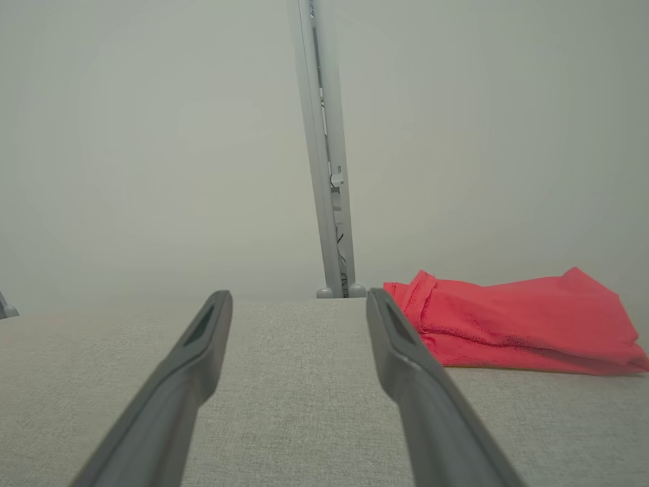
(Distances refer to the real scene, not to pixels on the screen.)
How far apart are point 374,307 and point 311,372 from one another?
0.22 metres

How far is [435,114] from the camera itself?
0.61 meters

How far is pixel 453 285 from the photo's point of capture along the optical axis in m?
0.37

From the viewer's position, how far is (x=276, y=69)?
1.984ft

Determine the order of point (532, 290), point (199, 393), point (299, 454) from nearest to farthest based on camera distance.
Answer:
point (199, 393) < point (299, 454) < point (532, 290)

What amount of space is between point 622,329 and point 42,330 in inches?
26.92

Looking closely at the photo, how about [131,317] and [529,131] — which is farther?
[529,131]

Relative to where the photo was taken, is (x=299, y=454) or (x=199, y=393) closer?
(x=199, y=393)

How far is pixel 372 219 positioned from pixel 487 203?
0.690 ft

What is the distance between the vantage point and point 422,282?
371 millimetres

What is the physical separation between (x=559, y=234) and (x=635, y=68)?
0.913 ft

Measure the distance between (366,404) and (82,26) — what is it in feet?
2.66

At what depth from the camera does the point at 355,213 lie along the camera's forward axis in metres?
0.69

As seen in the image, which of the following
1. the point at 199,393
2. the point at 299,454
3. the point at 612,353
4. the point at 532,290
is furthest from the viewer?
the point at 532,290

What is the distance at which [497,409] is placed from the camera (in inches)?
9.60

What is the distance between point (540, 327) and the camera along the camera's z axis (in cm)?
28.5

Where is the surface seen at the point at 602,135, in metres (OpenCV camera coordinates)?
(0.460, -0.178, 0.591)

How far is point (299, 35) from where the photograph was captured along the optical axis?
586 millimetres

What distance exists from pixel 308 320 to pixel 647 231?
2.165 feet

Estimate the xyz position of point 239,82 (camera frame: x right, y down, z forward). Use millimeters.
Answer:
(-156, -293, 617)

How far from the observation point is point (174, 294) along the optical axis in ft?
2.58

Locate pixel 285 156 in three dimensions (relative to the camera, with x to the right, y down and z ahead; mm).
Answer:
(-77, -168, 653)
